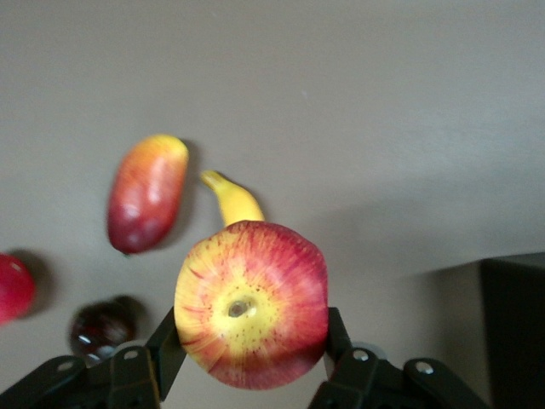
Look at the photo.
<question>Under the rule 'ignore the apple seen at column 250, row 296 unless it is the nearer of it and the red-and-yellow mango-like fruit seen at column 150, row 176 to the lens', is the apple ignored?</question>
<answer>No</answer>
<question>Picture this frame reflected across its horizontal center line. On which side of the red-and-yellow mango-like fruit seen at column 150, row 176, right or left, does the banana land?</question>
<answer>Right</answer>
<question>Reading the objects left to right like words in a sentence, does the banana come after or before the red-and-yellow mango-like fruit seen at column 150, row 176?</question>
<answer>After</answer>
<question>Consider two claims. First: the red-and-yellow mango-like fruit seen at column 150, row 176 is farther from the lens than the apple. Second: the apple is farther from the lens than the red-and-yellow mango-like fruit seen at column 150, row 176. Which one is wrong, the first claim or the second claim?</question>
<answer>The second claim</answer>
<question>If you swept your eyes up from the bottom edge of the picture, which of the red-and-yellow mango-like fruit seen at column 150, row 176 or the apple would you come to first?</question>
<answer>The apple</answer>
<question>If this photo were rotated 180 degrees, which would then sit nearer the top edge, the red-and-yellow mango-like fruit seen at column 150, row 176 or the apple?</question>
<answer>The apple</answer>
